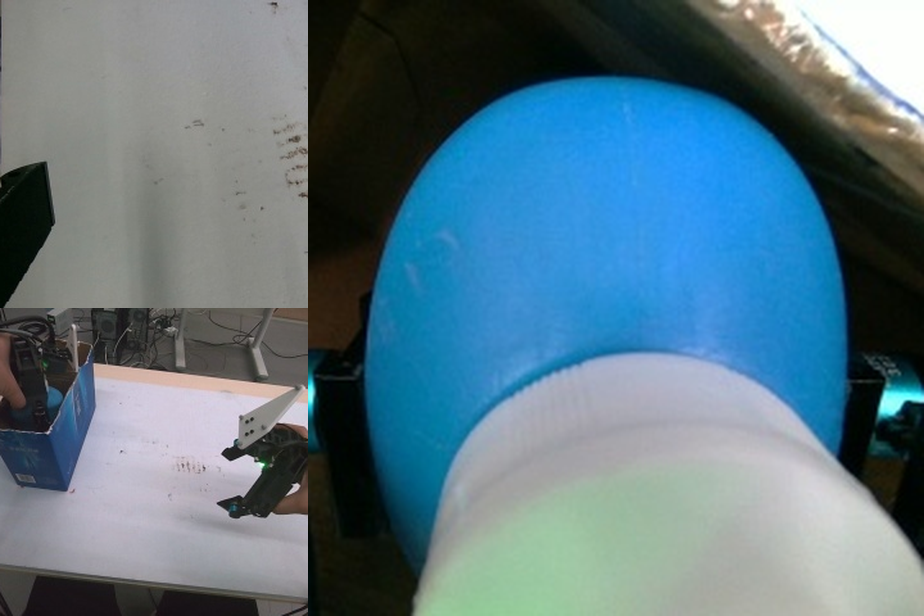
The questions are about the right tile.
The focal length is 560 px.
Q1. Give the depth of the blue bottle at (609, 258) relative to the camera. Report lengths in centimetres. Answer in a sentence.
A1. The z-distance from the camera to the blue bottle at (609, 258) is 7.8 centimetres.

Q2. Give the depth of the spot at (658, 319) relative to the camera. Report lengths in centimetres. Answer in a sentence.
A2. The z-distance from the camera to the spot at (658, 319) is 7.9 centimetres.

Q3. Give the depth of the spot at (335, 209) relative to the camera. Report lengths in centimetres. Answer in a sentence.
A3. The z-distance from the camera to the spot at (335, 209) is 20.1 centimetres.

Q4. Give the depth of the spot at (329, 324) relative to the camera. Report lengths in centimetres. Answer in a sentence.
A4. The z-distance from the camera to the spot at (329, 324) is 15.5 centimetres.

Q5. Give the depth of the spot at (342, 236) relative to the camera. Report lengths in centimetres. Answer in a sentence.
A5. The z-distance from the camera to the spot at (342, 236) is 19.4 centimetres.

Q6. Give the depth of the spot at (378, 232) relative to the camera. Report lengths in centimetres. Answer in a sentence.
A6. The z-distance from the camera to the spot at (378, 232) is 20.8 centimetres.

